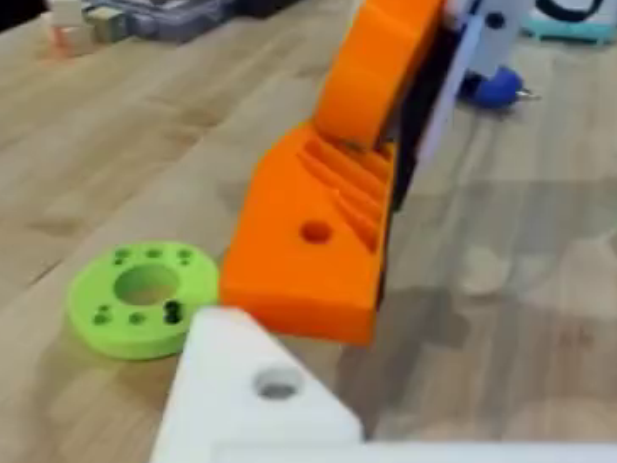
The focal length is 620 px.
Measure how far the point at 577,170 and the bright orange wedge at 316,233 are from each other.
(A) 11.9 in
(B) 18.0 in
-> (B) 18.0 in
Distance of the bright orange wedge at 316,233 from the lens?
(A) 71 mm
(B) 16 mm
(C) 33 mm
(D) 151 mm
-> (D) 151 mm
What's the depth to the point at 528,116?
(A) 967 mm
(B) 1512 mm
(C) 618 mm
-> (C) 618 mm
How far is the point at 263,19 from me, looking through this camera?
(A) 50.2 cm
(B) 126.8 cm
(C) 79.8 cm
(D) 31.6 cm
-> (C) 79.8 cm
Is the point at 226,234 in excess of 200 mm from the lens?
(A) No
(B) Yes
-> (B) Yes
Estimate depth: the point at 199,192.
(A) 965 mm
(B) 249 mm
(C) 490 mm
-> (C) 490 mm
